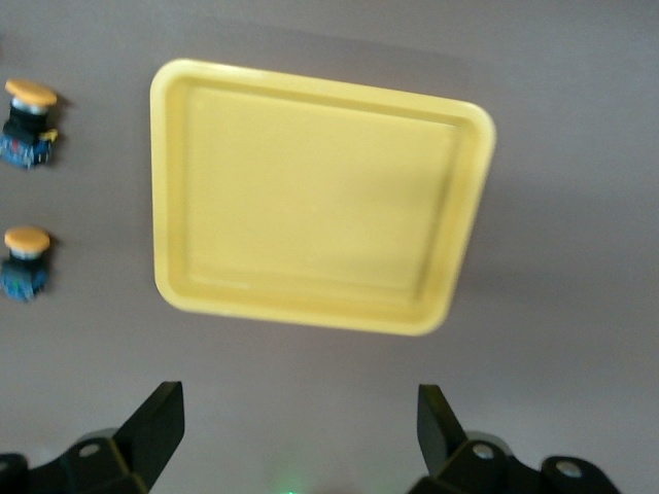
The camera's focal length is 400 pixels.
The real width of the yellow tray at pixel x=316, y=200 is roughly 34 centimetres.
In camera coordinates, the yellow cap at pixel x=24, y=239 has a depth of 43 centimetres.
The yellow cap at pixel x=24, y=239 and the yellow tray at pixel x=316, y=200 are 32 centimetres apart.
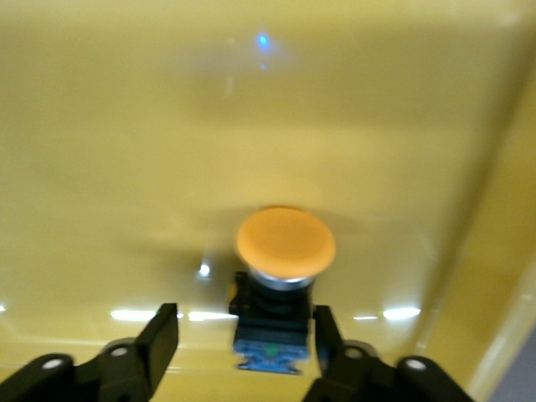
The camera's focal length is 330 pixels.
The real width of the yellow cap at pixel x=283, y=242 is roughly 4 centimetres.
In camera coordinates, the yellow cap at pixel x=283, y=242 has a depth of 14 centimetres.
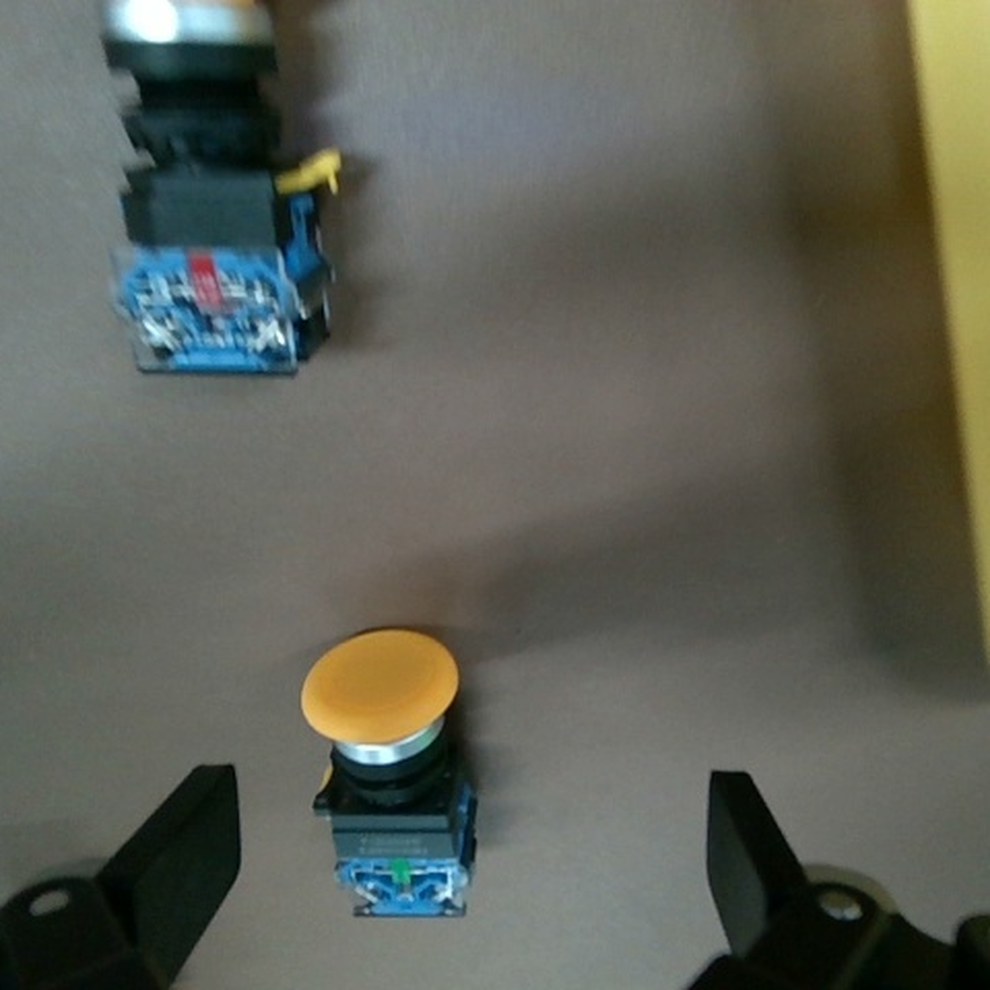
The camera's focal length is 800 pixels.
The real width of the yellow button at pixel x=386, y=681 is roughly 4 centimetres.
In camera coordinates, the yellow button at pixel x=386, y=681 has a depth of 20 centimetres.
